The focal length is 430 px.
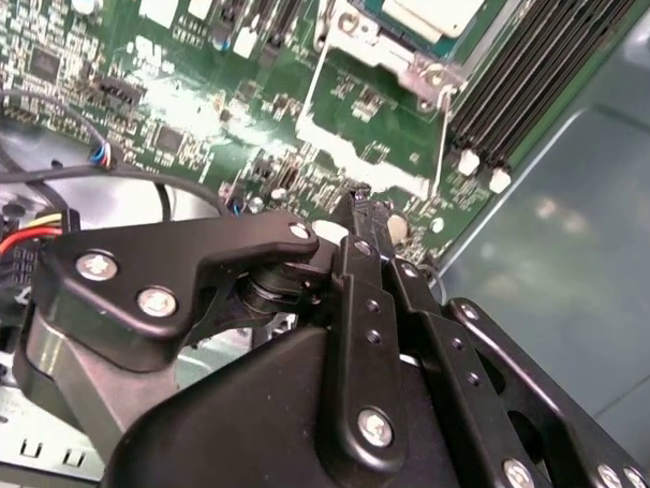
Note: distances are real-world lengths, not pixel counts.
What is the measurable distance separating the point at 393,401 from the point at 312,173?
16.1cm

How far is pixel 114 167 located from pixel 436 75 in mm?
155

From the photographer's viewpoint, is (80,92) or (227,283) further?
(80,92)

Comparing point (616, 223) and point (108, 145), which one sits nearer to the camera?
point (616, 223)

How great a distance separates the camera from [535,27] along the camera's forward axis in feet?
0.60

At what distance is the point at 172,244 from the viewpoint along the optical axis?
0.09 meters

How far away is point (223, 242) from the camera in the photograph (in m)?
0.09

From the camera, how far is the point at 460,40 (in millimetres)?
182

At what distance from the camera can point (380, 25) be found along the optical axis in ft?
0.58

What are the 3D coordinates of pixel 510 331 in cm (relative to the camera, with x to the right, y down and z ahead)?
(8.2, 3.9, 18.8)

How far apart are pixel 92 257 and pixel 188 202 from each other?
0.17 meters

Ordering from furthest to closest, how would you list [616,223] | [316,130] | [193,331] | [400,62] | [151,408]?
[316,130]
[400,62]
[616,223]
[193,331]
[151,408]

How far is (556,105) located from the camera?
8.00 inches

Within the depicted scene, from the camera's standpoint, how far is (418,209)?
0.23 m

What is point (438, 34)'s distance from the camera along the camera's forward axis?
7.01 inches

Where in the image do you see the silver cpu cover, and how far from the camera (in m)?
[356, 38], 0.179 m

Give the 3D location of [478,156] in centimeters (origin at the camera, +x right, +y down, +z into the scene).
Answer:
(7.5, -4.3, 20.5)

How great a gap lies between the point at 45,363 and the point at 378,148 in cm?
17.3
